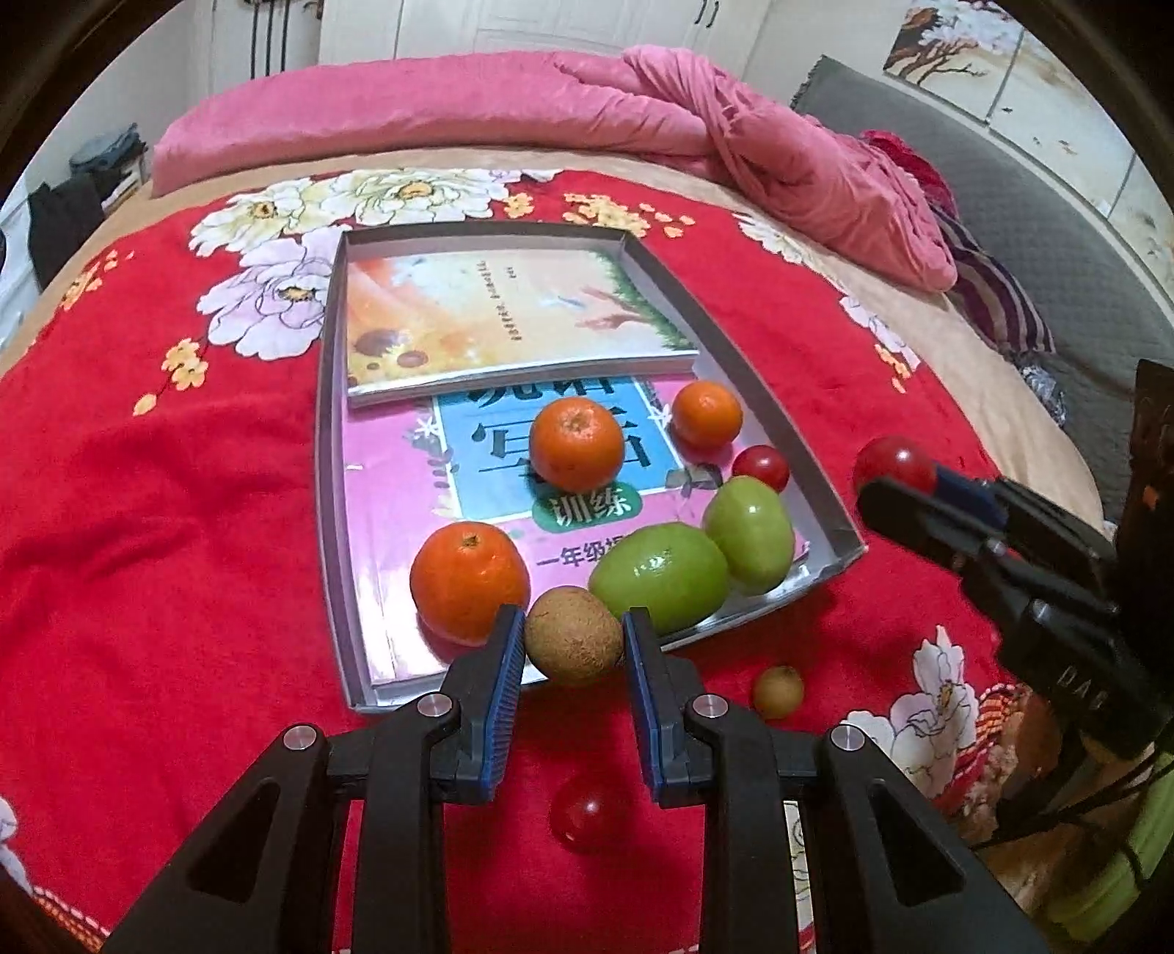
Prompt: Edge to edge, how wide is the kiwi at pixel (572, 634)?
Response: about 2.6 cm

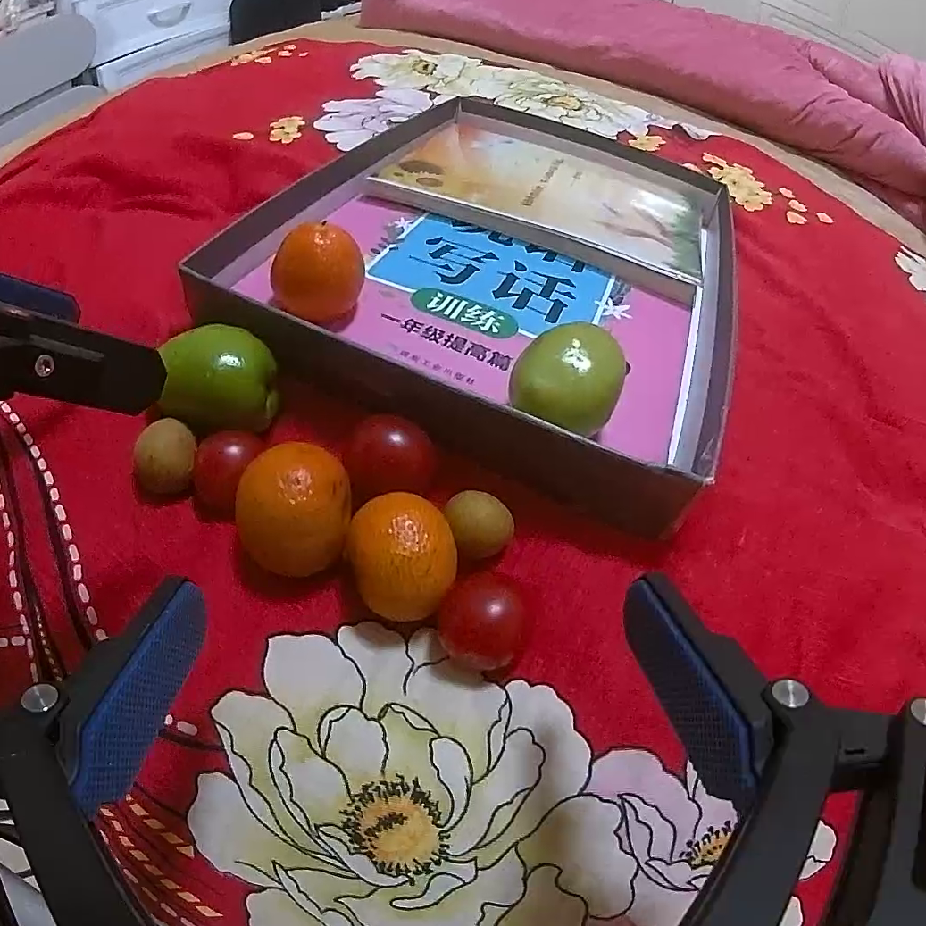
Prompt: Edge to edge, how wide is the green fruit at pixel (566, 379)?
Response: about 3.7 cm

